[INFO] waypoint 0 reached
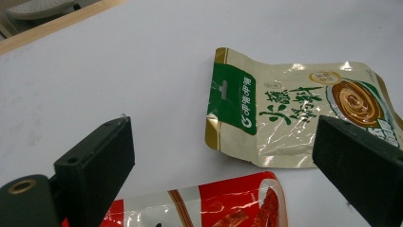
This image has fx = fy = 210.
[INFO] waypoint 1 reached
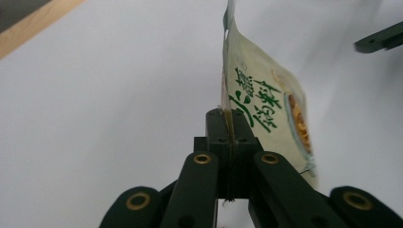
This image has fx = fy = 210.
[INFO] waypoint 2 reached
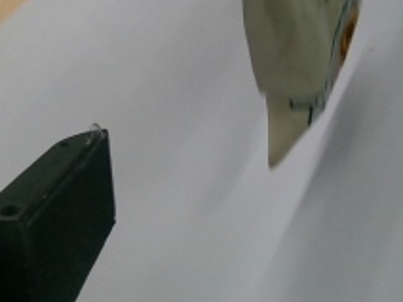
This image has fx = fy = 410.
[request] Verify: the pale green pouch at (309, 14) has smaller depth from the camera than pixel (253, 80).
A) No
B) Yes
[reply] B
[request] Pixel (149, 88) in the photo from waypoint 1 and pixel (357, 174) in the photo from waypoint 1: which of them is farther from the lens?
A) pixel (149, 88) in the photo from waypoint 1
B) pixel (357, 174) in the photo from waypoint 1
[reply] A
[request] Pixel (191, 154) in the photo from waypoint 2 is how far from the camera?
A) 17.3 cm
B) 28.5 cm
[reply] B
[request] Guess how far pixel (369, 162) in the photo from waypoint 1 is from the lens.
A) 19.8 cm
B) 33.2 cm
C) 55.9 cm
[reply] A
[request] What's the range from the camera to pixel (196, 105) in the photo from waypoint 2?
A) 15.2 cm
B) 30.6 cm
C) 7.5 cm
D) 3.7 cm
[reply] B
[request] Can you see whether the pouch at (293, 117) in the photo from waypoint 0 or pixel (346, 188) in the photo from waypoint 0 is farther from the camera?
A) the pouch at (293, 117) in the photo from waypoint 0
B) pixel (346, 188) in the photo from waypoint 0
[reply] A
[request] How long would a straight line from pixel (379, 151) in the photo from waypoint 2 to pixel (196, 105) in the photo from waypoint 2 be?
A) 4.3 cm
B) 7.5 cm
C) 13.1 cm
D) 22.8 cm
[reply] C
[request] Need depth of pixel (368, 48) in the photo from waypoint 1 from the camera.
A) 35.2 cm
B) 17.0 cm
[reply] B
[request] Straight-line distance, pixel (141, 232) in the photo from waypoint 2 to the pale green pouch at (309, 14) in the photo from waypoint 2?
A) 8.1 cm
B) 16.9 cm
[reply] B
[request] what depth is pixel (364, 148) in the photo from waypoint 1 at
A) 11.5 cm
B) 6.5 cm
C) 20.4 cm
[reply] C
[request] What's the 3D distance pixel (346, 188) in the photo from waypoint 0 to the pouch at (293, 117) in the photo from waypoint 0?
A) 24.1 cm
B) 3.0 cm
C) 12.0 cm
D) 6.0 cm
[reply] C
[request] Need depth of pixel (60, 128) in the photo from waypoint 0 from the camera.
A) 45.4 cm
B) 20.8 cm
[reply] B
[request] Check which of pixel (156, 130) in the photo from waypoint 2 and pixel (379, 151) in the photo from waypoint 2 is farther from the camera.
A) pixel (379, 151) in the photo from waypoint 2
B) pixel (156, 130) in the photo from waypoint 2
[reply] B
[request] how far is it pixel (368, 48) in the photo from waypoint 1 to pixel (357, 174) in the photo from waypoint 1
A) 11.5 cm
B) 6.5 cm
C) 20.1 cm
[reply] A
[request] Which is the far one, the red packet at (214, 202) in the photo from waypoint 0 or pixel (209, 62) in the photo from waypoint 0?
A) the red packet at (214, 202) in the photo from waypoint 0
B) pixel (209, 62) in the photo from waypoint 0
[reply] B
